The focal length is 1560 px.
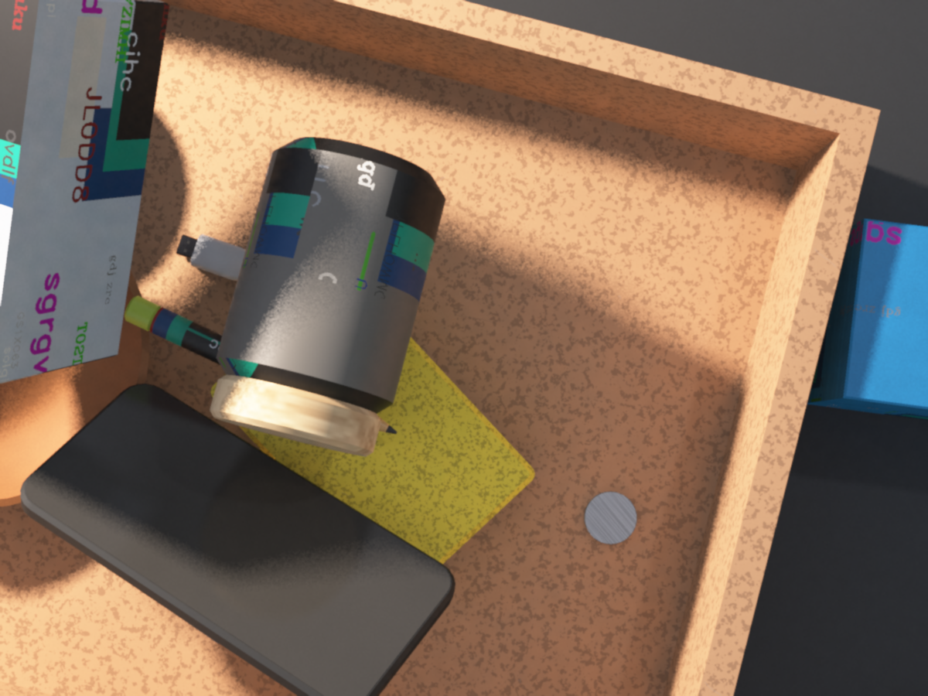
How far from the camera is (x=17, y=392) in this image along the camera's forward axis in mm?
606

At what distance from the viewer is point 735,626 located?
541 millimetres

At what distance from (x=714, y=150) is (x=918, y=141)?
8.3 cm

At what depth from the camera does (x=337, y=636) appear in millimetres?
532

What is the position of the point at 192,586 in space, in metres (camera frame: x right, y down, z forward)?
(-0.093, 0.082, 0.536)

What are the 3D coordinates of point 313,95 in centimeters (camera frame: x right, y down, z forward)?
(-6.0, -10.1, 62.6)

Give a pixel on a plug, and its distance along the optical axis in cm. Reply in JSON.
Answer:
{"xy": [213, 255], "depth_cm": 61.4}

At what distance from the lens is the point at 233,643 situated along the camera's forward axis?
0.525m

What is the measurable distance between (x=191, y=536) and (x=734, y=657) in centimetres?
19.4

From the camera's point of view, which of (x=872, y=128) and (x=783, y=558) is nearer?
(x=872, y=128)

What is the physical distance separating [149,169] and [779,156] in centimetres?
25.0

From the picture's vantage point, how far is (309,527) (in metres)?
0.560

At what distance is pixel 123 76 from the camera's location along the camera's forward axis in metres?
0.505

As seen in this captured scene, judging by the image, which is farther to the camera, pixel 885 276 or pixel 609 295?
pixel 609 295

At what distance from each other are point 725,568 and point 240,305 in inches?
7.61

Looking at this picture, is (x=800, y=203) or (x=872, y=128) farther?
(x=800, y=203)

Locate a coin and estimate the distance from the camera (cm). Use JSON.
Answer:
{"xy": [610, 517], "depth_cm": 61.3}

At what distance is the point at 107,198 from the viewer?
1.694 ft

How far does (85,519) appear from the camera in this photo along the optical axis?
0.546 m
